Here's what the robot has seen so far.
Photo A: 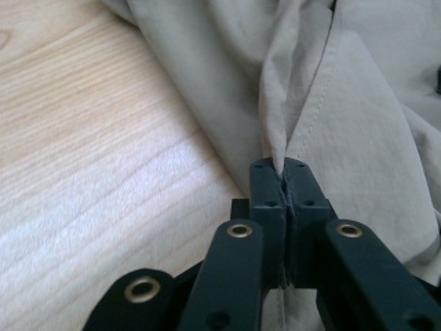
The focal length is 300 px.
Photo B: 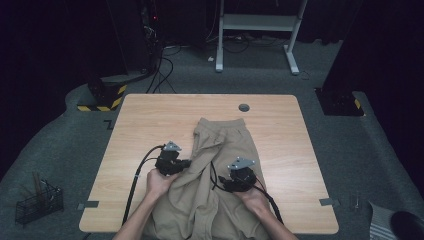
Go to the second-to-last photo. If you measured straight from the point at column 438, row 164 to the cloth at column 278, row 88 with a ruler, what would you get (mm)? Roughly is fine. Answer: approx 79 mm
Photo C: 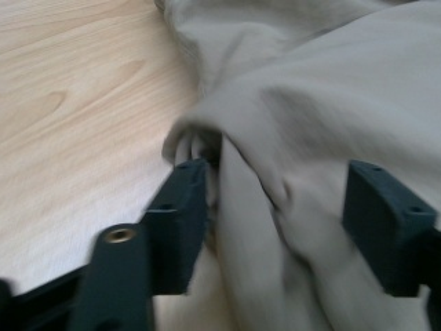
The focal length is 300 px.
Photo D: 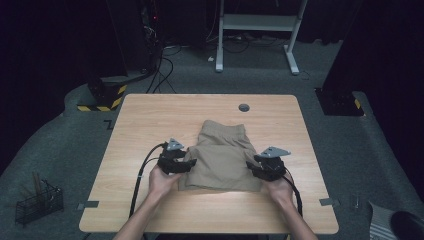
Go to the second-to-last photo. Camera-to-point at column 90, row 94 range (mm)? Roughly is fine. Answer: The point at column 90, row 94 sits about 184 mm away.
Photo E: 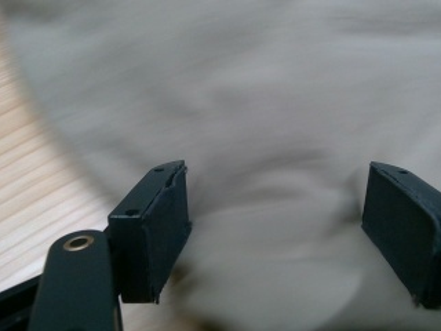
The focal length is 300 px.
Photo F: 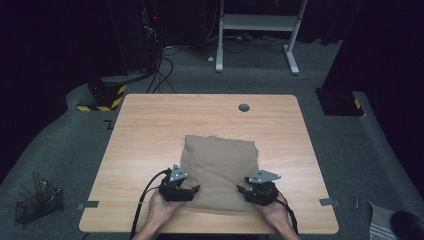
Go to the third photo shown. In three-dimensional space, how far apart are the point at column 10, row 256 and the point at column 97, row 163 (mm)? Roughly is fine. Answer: Close to 55 mm.
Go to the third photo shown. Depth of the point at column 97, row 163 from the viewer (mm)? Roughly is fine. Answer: Close to 162 mm.
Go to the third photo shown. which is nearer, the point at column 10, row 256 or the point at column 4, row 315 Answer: That's the point at column 4, row 315.
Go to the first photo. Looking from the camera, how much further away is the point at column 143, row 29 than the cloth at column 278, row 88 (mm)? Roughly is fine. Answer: Estimated 22 mm.
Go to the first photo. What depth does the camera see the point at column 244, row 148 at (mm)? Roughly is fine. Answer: About 128 mm from the camera.
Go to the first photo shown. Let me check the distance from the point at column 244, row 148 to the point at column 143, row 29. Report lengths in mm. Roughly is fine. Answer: My estimate is 86 mm.
